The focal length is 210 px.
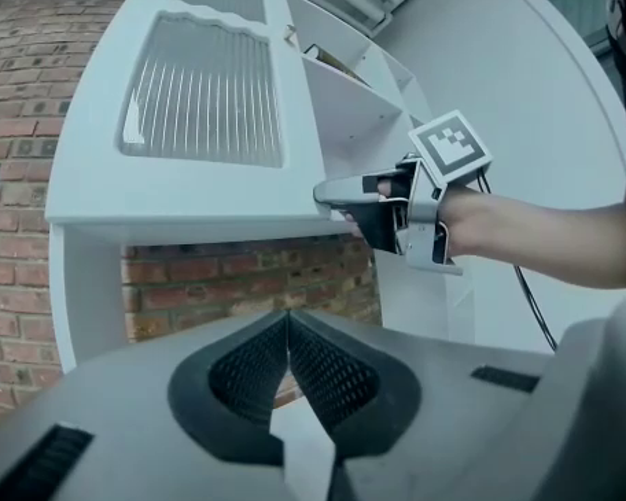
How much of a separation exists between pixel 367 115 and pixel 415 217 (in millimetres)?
476

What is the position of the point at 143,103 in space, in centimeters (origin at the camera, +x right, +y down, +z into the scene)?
(-17.0, -14.4, 13.3)

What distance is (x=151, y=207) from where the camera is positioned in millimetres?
138

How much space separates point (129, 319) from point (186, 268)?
0.552 feet

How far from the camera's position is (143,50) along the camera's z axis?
0.385ft

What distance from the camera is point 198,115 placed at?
0.172m

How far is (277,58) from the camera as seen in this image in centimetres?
22.9

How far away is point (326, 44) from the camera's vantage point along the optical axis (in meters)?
0.489

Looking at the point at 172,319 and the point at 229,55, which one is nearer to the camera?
the point at 229,55

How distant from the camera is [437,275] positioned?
0.538 metres

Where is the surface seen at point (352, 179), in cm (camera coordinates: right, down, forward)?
(4.6, -8.0, 22.8)

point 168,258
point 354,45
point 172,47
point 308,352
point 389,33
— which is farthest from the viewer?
point 389,33

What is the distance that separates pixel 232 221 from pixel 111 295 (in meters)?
0.265

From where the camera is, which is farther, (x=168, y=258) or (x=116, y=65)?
(x=168, y=258)

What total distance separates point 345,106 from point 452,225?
43.7cm

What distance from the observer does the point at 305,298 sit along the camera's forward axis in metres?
0.616

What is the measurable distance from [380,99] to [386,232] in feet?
1.362

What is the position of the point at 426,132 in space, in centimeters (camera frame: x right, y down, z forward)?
(11.9, -11.4, 18.0)

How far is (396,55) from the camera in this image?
0.941m

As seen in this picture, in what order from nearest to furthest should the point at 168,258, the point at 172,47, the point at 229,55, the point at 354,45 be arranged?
the point at 172,47 < the point at 229,55 < the point at 168,258 < the point at 354,45

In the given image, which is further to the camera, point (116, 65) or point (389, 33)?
point (389, 33)

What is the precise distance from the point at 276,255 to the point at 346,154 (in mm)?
435

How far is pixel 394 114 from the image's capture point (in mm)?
523
